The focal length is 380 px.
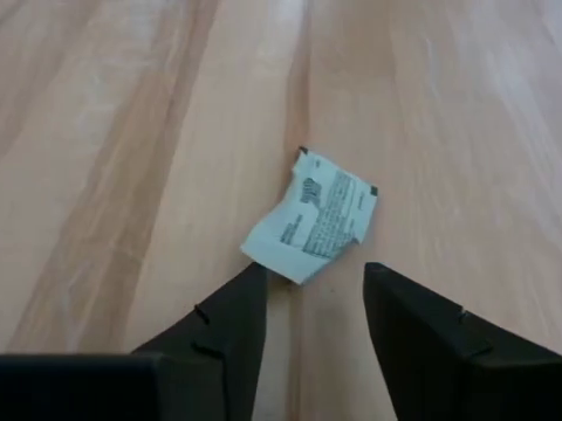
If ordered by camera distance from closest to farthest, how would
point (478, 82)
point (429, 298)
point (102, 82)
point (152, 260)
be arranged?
1. point (429, 298)
2. point (152, 260)
3. point (102, 82)
4. point (478, 82)

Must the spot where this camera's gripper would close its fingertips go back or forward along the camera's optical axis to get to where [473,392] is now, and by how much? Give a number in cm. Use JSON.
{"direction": "back", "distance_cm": 5.3}

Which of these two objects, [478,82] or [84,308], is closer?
[84,308]

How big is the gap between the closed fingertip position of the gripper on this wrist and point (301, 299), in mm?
10

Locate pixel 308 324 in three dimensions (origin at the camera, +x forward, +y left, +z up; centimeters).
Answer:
(11.1, -0.8, -3.3)

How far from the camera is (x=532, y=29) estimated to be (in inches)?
11.37

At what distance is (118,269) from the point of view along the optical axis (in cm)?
10.1

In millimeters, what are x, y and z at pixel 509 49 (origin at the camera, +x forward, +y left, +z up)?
(257, -155, 109)

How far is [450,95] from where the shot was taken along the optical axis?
202 mm

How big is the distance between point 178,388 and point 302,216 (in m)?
0.09

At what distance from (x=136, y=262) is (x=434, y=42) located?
0.21 metres

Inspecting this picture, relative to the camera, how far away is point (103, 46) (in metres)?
0.14

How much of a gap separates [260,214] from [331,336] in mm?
44

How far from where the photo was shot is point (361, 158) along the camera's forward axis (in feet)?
0.51

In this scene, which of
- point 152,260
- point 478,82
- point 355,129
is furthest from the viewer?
point 478,82

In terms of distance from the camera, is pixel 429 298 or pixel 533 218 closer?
pixel 429 298

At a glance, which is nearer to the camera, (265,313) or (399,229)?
(265,313)

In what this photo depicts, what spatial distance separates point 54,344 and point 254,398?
0.05 m

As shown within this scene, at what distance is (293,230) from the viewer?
0.389 ft

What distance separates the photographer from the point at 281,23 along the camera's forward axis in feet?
0.60

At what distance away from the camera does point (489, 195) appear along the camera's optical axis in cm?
17.0

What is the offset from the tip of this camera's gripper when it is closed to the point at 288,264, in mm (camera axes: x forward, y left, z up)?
(3, 7, 3)

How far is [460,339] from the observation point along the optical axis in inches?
2.48

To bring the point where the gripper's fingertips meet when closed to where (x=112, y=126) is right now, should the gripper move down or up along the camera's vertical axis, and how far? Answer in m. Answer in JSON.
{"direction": "up", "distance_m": 0.046}

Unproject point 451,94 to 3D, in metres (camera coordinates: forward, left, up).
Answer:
(0.203, -0.091, 0.062)

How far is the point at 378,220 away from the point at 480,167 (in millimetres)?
73

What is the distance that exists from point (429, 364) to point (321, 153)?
3.70 inches
